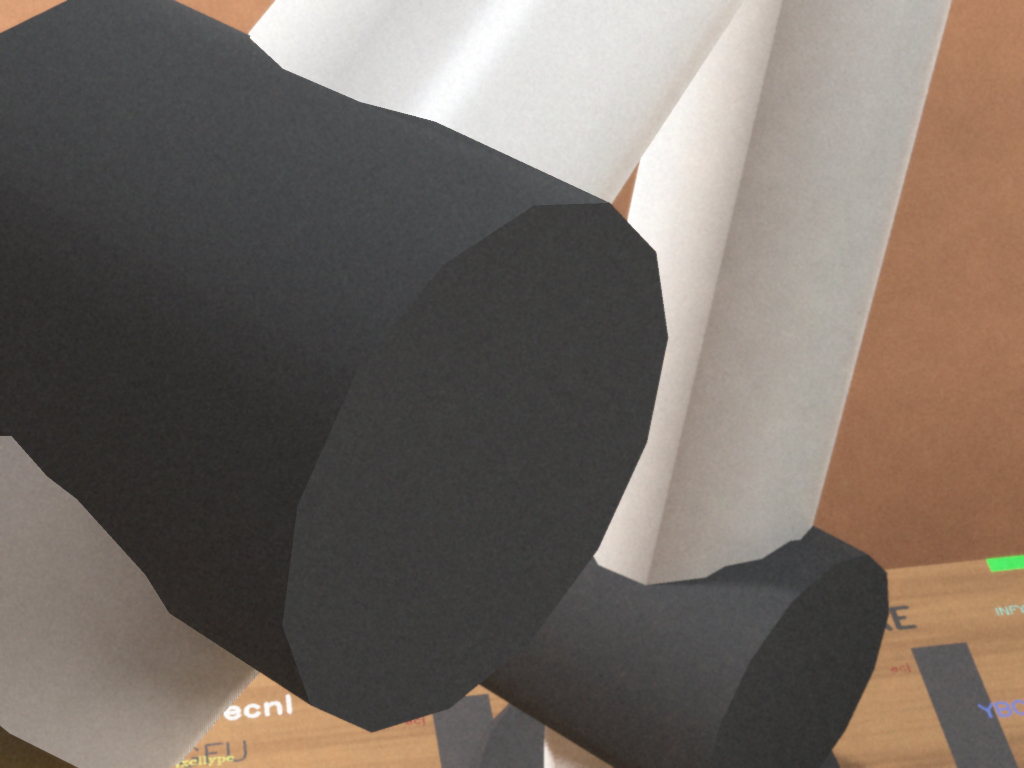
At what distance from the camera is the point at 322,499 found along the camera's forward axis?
0.365 meters

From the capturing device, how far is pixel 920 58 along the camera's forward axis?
655 millimetres

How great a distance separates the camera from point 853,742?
2.846 feet

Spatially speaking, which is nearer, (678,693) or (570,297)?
(570,297)

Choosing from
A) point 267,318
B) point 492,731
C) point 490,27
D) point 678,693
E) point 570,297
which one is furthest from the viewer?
point 492,731

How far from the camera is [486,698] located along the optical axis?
0.885 metres

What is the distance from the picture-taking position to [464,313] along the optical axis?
0.375 metres

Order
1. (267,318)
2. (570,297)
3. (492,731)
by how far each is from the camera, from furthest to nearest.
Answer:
1. (492,731)
2. (570,297)
3. (267,318)

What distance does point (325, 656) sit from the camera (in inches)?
15.12

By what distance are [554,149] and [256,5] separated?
2.212 ft

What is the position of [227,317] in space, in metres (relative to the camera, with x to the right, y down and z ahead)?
(-0.044, -0.010, 0.372)

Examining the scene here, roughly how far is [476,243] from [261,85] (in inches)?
2.31

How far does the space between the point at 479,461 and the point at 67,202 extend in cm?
7.9

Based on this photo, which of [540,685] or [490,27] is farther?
[540,685]

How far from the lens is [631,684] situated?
71.2 centimetres

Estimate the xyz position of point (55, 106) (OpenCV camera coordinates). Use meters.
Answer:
(-0.076, -0.046, 0.405)

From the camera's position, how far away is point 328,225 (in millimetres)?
375

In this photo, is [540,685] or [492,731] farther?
[492,731]

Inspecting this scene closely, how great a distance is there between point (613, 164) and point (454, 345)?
3.28 inches

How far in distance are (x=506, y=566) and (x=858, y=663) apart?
364mm

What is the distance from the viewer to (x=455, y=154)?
39.5 cm

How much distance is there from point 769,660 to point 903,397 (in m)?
0.594

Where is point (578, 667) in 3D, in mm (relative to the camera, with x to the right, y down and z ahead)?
(20, 84, 724)
